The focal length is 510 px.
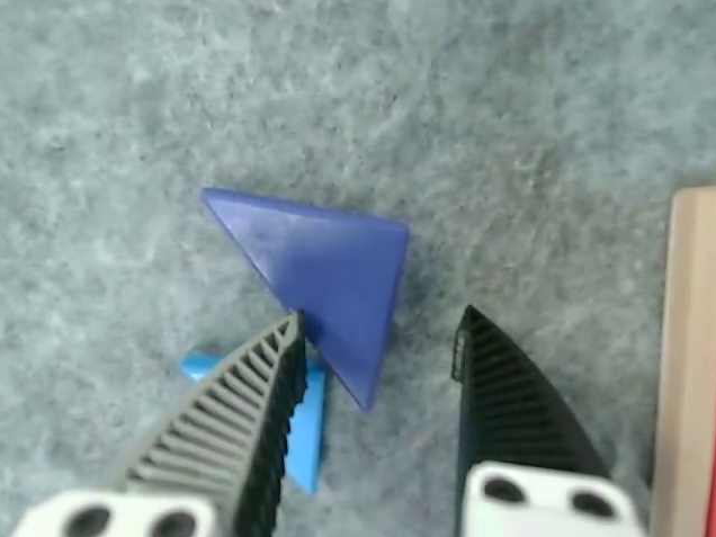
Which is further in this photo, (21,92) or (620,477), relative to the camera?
(620,477)

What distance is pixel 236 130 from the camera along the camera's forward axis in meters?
0.11

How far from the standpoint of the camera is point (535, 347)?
0.395ft

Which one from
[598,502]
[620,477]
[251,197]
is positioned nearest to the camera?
[598,502]

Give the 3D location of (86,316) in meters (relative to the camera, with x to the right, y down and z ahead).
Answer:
(-0.061, 0.011, 0.114)

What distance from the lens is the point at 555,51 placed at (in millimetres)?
108

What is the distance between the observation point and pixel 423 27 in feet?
0.35

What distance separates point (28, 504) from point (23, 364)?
0.04m

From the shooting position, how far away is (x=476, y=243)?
0.12 meters

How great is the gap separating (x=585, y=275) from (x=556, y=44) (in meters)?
0.05

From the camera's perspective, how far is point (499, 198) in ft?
0.37

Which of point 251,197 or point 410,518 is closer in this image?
point 251,197

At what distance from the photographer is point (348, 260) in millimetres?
105

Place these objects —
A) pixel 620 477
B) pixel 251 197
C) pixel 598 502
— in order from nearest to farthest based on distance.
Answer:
1. pixel 598 502
2. pixel 251 197
3. pixel 620 477

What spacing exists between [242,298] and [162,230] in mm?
23

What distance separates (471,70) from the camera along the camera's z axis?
0.11 metres

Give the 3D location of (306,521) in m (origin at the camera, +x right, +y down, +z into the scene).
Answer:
(-0.013, 0.064, 0.127)

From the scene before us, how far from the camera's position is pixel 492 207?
0.11m

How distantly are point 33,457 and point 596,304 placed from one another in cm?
13.8

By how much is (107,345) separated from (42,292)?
1.8 cm

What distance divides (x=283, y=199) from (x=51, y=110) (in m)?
0.05

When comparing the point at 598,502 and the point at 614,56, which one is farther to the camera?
the point at 614,56

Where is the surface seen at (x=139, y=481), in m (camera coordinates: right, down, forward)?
(-0.031, 0.030, 0.073)
